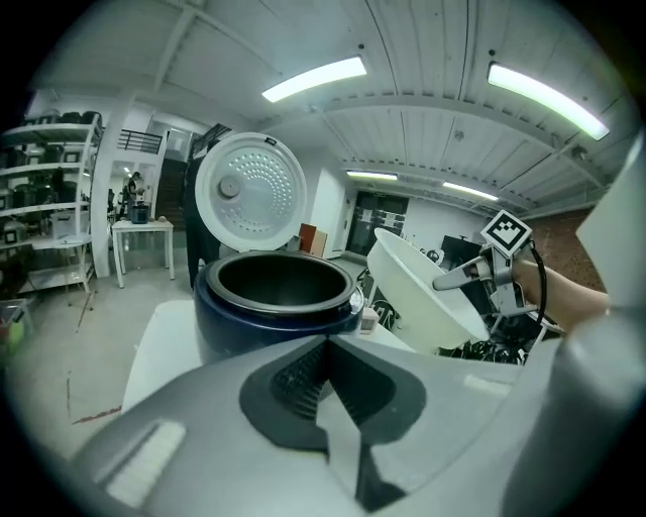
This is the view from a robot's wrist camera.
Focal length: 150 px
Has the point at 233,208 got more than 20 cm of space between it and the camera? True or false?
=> true
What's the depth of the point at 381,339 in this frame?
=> 44.2 cm
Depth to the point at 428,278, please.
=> 27.1 cm
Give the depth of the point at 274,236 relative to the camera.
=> 36.7 cm
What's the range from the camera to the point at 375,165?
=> 319.2 cm
